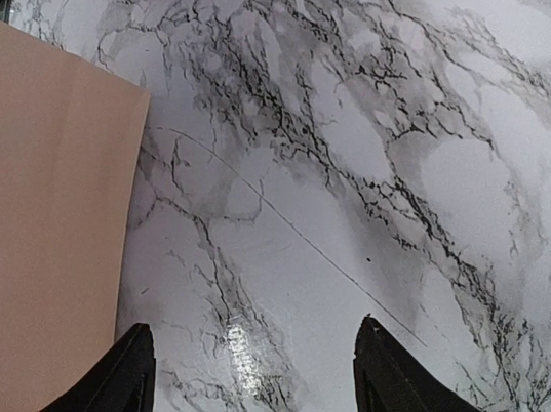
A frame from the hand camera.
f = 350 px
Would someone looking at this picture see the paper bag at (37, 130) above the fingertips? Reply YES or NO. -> YES
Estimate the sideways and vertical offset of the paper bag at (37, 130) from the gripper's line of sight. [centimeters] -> 10.2 to the left, then 3.7 up
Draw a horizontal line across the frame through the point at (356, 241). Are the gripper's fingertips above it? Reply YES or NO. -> NO
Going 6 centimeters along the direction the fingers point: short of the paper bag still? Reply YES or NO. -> YES
